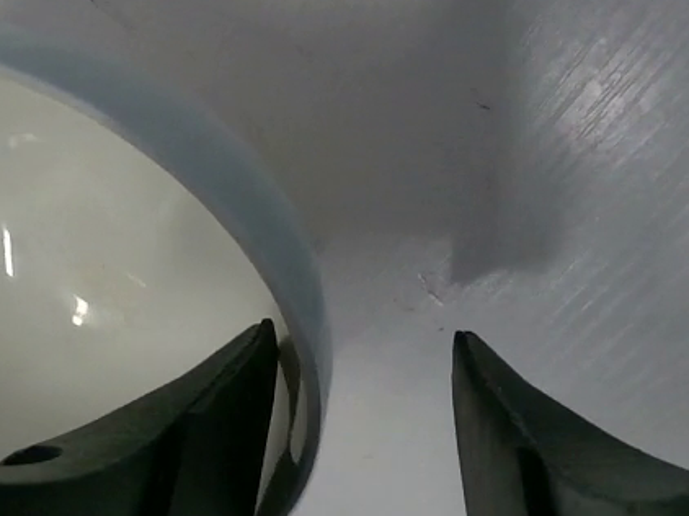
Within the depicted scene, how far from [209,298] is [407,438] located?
0.241ft

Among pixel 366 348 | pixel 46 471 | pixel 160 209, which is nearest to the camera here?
pixel 46 471

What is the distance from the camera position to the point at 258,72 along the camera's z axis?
0.14 m

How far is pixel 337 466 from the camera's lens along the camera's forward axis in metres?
0.20

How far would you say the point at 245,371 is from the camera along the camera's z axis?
0.12 meters

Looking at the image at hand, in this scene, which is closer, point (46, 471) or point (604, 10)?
point (46, 471)

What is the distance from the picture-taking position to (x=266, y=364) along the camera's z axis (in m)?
0.14

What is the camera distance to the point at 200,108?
0.15 m

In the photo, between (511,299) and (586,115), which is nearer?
(586,115)

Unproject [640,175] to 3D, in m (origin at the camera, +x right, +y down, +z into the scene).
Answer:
(0.067, -0.019, 0.140)

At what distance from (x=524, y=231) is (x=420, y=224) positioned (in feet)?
0.08

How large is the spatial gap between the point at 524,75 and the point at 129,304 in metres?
0.11

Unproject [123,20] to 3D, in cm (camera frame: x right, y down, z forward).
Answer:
(-4.8, -5.2, 14.4)

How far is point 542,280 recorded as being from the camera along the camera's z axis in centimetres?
15.7

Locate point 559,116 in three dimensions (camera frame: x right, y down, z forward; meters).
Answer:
(0.047, -0.031, 0.137)

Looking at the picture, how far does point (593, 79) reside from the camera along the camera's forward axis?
132 mm

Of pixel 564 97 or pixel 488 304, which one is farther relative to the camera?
pixel 488 304

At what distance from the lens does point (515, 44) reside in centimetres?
13.2

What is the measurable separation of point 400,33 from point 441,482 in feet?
0.44

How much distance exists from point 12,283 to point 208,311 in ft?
0.16

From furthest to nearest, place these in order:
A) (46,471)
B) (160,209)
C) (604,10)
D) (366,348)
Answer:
(366,348) → (160,209) → (604,10) → (46,471)

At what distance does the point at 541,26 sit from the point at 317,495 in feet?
0.51

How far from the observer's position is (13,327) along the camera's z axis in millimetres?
162
